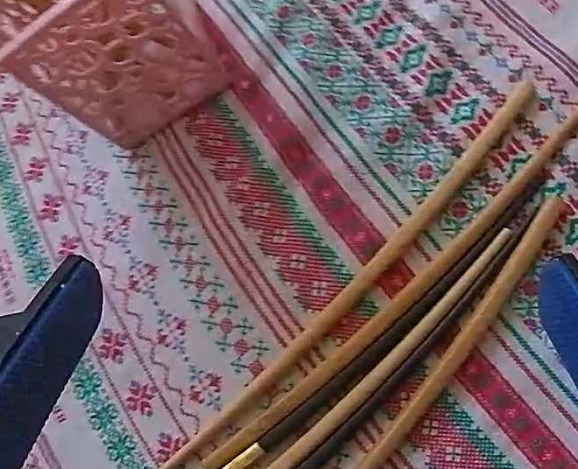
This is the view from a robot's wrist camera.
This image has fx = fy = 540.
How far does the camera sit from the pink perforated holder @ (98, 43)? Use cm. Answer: The camera sees the pink perforated holder @ (98, 43) at a depth of 19.0 centimetres.
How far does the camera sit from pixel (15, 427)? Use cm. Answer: The camera sees pixel (15, 427) at a depth of 8.0 centimetres.
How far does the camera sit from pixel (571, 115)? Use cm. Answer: The camera sees pixel (571, 115) at a depth of 19.7 centimetres.
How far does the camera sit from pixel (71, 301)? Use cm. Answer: The camera sees pixel (71, 301) at a depth of 10.2 centimetres.
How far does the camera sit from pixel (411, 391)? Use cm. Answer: The camera sees pixel (411, 391) at a depth of 20.1 centimetres.
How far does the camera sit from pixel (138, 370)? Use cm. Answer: The camera sees pixel (138, 370) at a depth of 23.7 centimetres.
